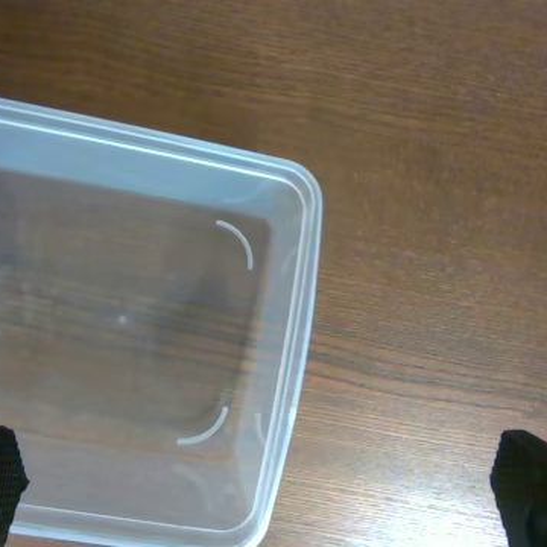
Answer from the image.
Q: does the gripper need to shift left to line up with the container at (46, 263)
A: Yes
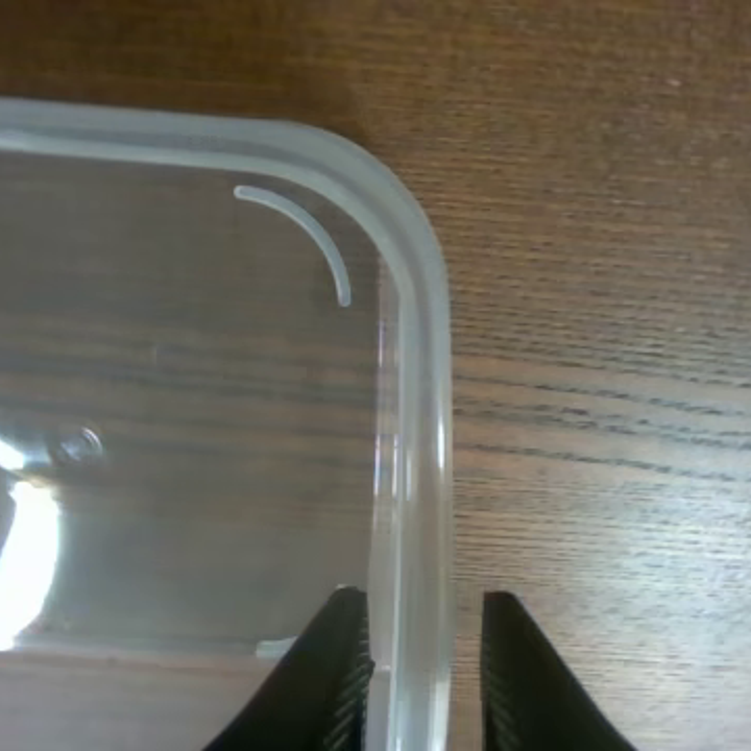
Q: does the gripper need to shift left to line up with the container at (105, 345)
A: Yes
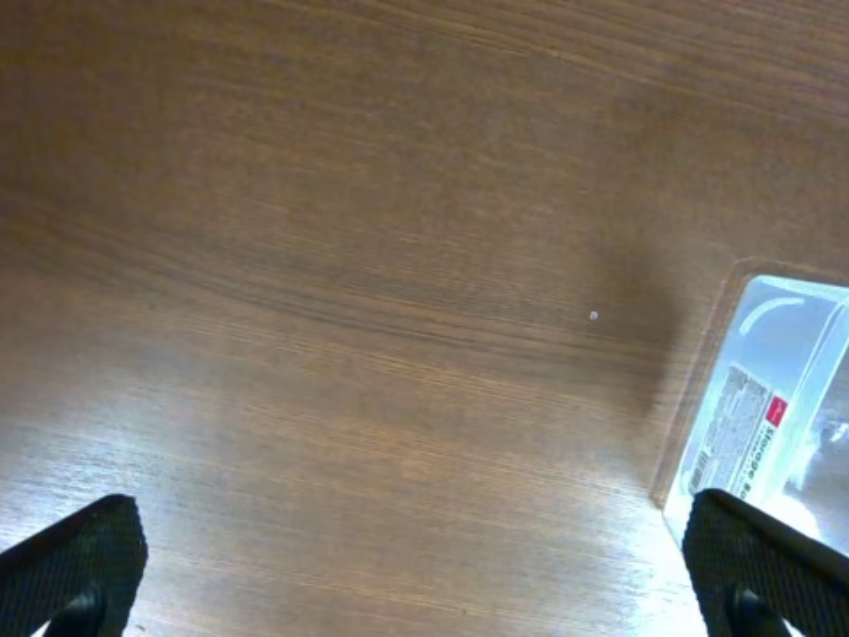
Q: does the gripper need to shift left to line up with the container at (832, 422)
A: No
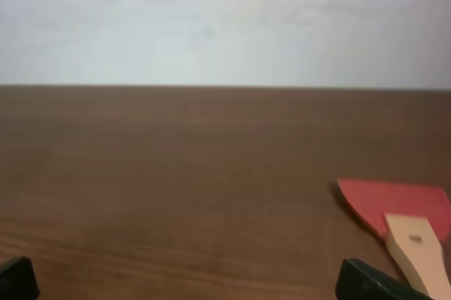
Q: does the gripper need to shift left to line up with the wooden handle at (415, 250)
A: No
